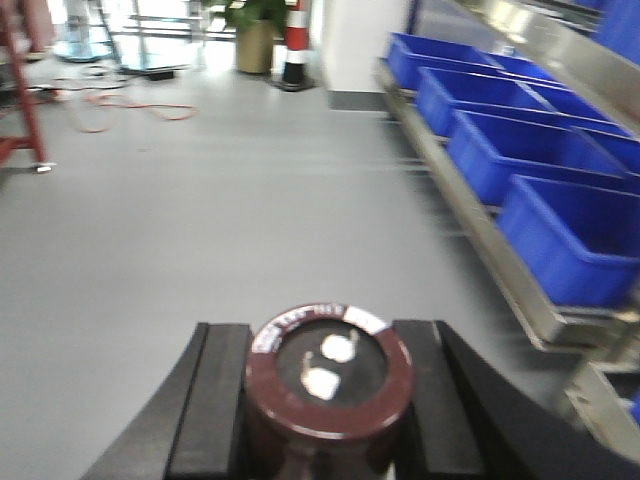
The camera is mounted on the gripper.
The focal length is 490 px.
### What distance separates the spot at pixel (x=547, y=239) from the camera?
1.23 m.

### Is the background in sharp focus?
No, it's somewhat blurry.

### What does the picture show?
A dark red, round-ended object is held between black gripper fingers above a grey floor, with a row of blue bins along the right side.

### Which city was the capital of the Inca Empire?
Cusco was the capital of the Inca Empire.

